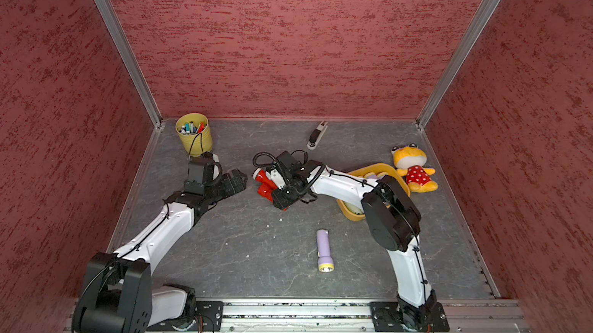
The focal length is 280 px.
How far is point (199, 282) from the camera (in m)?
0.82
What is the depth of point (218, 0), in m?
0.86
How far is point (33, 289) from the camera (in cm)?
64.0
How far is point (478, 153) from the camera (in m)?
0.94
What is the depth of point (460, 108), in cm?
102.8
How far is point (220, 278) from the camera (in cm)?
82.1
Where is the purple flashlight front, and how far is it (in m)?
(325, 263), 0.818 m
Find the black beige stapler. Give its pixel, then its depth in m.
(316, 135), 1.117 m
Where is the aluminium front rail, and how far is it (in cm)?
(241, 316), 76.6 cm
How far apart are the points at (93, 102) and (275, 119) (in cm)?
68.5
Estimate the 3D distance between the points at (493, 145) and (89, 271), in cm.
107.6
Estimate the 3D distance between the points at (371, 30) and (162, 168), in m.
0.91
